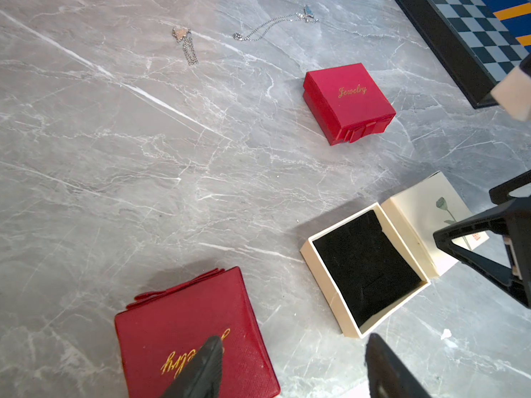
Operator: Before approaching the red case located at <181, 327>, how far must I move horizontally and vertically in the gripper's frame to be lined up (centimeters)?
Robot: left 7.8 centimeters, down 5.3 centimeters
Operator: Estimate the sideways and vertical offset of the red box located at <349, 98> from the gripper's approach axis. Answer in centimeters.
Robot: right 6.3 centimeters, up 7.0 centimeters
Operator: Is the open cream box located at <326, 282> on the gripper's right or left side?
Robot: right
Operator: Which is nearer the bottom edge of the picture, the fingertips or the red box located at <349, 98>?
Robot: the fingertips
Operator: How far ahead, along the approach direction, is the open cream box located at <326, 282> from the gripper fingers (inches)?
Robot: 3.9 inches
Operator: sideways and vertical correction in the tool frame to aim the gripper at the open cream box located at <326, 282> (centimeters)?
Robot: right 2.7 centimeters, down 6.0 centimeters
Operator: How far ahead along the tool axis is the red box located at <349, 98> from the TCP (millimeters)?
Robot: 249 millimeters
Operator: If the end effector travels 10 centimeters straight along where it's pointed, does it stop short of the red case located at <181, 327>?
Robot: no
